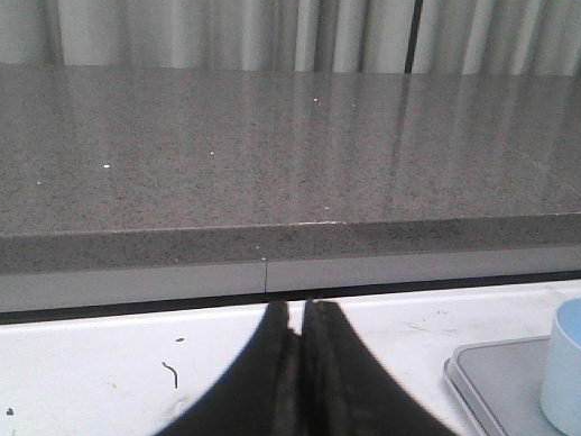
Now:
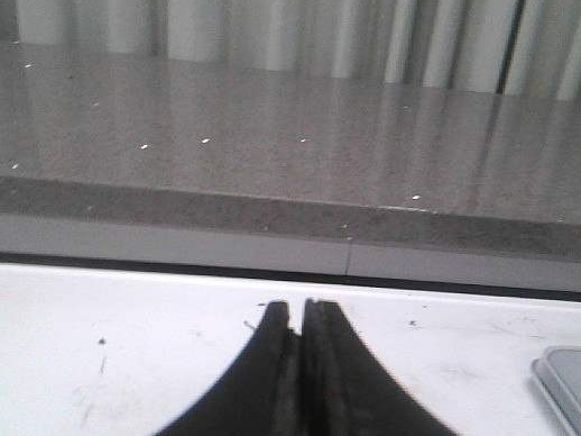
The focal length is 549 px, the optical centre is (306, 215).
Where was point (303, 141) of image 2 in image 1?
[212, 153]
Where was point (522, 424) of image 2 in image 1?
hidden
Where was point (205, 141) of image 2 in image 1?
[107, 166]
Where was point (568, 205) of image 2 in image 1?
[470, 196]
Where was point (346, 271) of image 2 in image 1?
[264, 288]
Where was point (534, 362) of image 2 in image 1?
[446, 363]
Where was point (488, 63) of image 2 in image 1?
[394, 42]
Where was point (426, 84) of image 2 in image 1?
[337, 70]
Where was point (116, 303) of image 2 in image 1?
[24, 360]
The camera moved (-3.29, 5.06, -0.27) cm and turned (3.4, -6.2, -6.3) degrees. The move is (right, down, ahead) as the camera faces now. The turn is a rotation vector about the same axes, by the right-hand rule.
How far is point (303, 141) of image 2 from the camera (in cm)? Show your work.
Same point in image 1: (212, 153)
Lens distortion: small
With the camera's turn undone = (212, 153) rotated by (-3.4, 6.2, 6.3) degrees = (278, 180)
Parallax in y = 180 - 141 = 39 px
Pixels from centre = 180 - 215 = -35 px
Depth = (focal length * move down - pixels from centre * move ahead) / parallax = (549 * 5.06 - (-35) * (-0.27)) / 39 = (2777.94 - 9.45) / 39 = 2768.49 / 39 = 71.0 cm
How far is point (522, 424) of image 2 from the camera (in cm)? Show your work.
Same point in image 1: hidden, so can't triangulate
Depth by eye ≈ 42.7 cm
